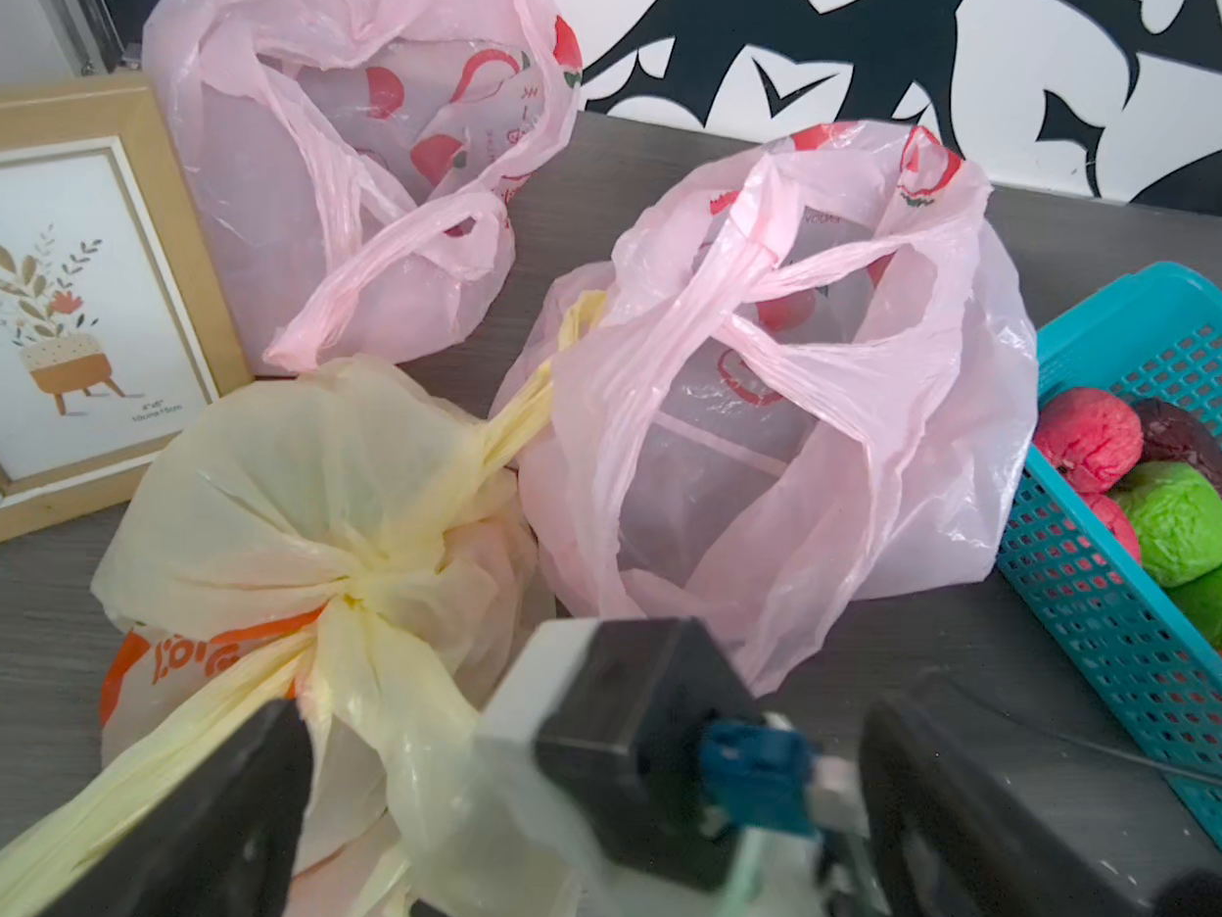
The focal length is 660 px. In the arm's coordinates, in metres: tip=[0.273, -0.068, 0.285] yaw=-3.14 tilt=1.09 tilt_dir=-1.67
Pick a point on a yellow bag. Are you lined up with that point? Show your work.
Yellow bag: pixel (324, 520)
Going straight down, the gripper lands at: (457, 826)
Gap right in the image ~ -0.065 m
Gap up in the image ~ 0.085 m
Image right, in the arm's axes = (cos(yaw), sin(yaw)) = (cos(-3.14), sin(-3.14)) = (-1.000, -0.002)
Image up, in the arm's axes = (-sin(yaw), cos(yaw)) = (0.002, -1.000)
Move = gap right * image right + gap up * image up = -0.065 * (-1.000, -0.002) + 0.085 * (0.002, -1.000) = (0.065, -0.085) m
New position = tip + move = (0.273, -0.068) + (0.065, -0.085) = (0.338, -0.153) m
Length of the move = sqrt(0.065**2 + (-0.085)**2) = 0.107 m
Lined up (within 0.02 m)? 0.107 >= 0.02, so no
